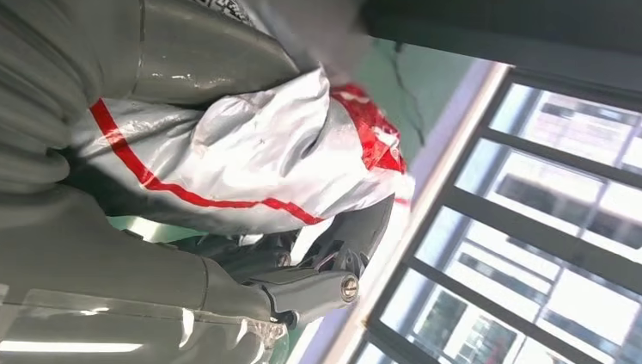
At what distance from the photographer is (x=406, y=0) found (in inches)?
14.60

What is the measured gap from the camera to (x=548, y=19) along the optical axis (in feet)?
0.971

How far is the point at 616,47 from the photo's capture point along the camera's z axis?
26.6 cm

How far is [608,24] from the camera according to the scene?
273 millimetres

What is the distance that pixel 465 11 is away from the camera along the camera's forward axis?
1.100ft

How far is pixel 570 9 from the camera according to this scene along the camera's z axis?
29.0 centimetres

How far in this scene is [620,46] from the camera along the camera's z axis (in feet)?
0.871

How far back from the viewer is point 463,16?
1.097 feet
